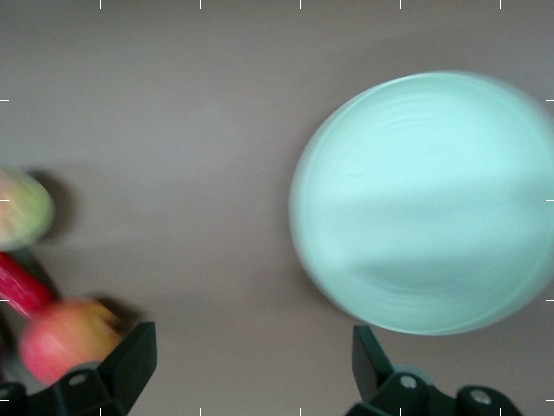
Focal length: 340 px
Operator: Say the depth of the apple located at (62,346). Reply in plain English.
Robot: Roughly 30.5 cm from the viewpoint.
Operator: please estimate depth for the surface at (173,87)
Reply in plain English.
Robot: It's 33.1 cm away.
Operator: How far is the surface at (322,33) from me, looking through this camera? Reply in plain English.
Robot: Roughly 30.9 cm from the viewpoint.
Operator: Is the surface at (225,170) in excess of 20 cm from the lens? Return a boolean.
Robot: True
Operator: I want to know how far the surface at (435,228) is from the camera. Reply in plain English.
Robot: Roughly 31.4 cm from the viewpoint.
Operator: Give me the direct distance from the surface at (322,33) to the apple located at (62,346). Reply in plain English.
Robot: Around 37.6 cm, point to point.
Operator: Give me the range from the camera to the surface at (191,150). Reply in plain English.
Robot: I'd estimate 33.6 cm.
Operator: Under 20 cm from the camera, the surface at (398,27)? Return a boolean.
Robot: False
